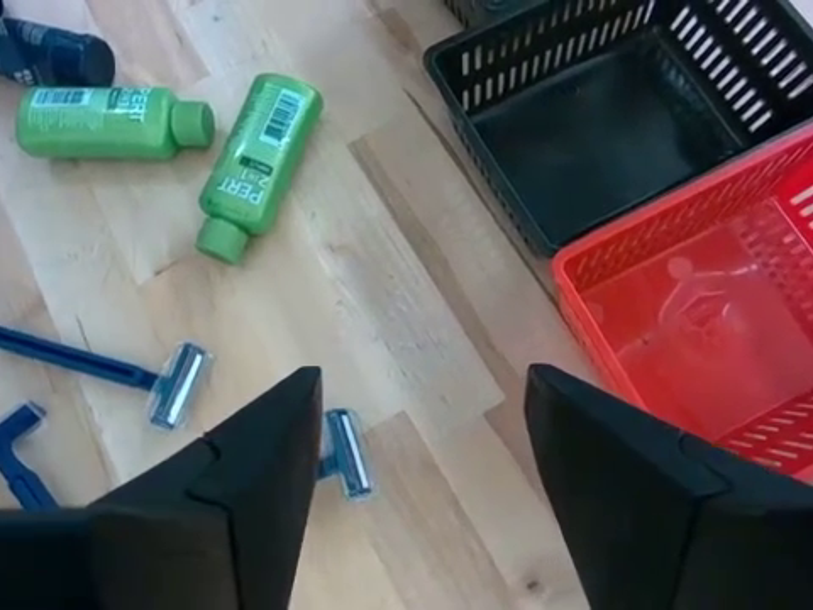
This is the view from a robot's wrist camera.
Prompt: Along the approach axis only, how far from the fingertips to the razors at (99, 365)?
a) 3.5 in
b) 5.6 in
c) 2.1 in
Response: b

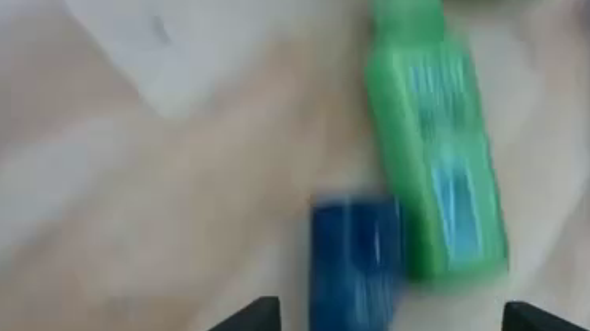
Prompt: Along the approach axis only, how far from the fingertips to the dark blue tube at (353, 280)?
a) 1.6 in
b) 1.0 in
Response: b

